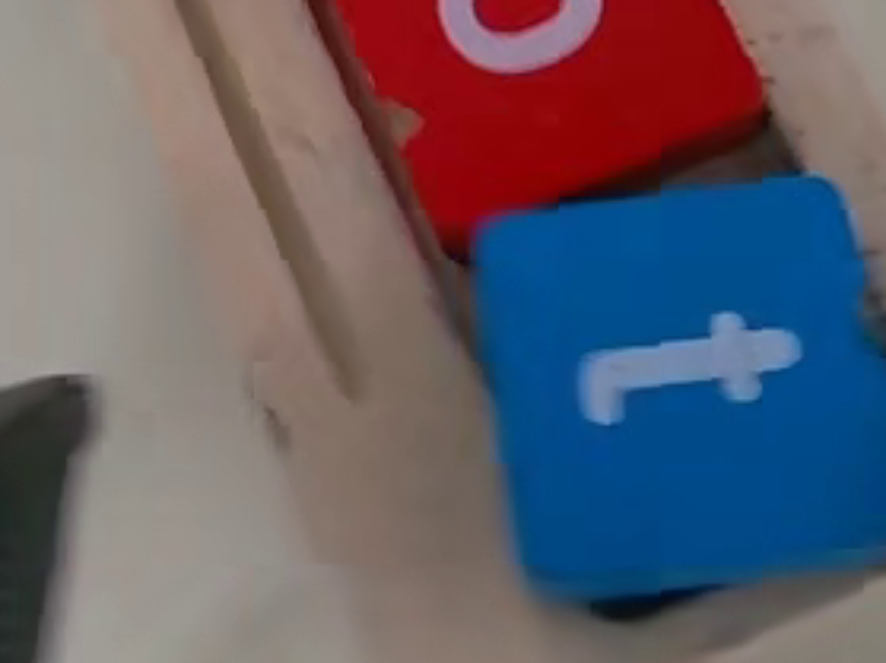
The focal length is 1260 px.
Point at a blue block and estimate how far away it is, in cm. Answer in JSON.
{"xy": [706, 429], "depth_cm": 9.4}
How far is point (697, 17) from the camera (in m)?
0.108
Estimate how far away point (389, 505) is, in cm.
10.6
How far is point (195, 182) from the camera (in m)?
0.117
